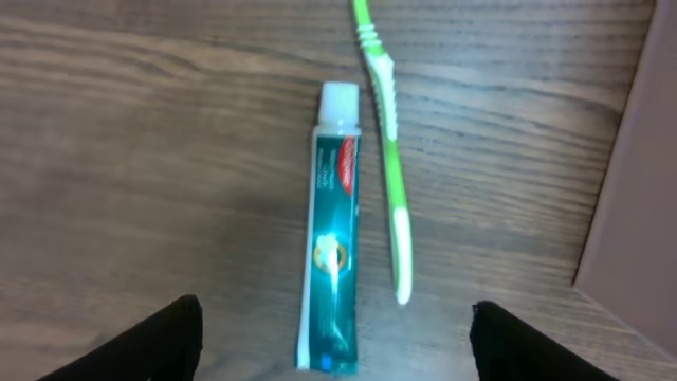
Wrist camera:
Question: Would you say the green toothbrush at column 386, row 139 is left or right of the gripper?
A: left B: right
Answer: B

Question: If the gripper moves 3 cm in the direction it points, is it still short of the teal toothpaste tube at column 330, row 227, or not?
A: Yes B: No
Answer: A

Question: Along the approach direction, how far is the green toothbrush at column 386, row 139 past the fingertips?
A: 8.1 cm B: 4.8 cm
Answer: A

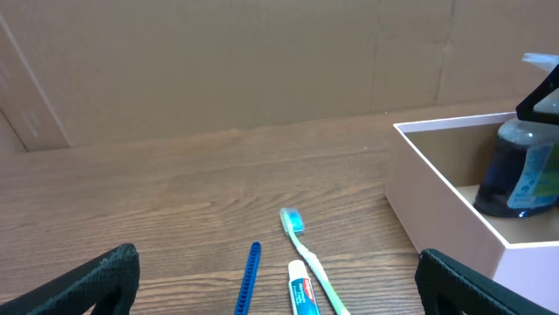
Question: Would you say the dark blue bottle at column 515, row 171 is left or right of the gripper?
A: right B: left
Answer: A

Question: If the gripper moves 10 cm in the direction it points, is it still short of the dark blue bottle at column 515, row 171, or not?
A: No B: Yes
Answer: B

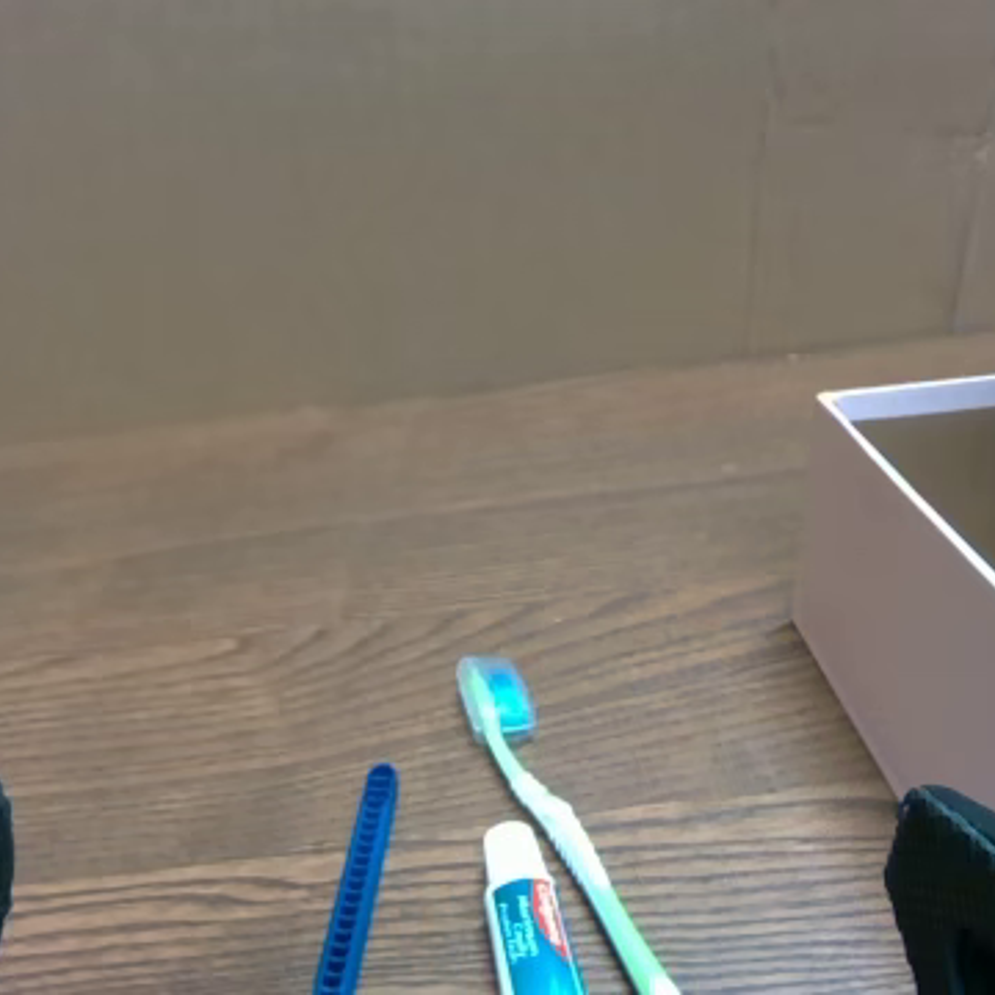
Question: Would you say the green toothbrush at column 540, row 789 is left or right of the gripper?
A: left B: right
Answer: B

Question: If the gripper moves 9 cm in the direction it points, is it still short of the blue razor at column 352, row 885, or not?
A: Yes B: No
Answer: A

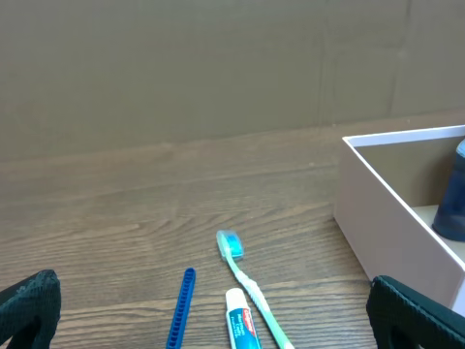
Question: Would you say the toothpaste tube at column 243, row 325 is left or right of the gripper?
A: left B: right
Answer: B

Question: If the gripper moves 11 cm in the direction it points, is it still short of the green toothbrush at column 244, row 281, or not?
A: No B: Yes
Answer: B

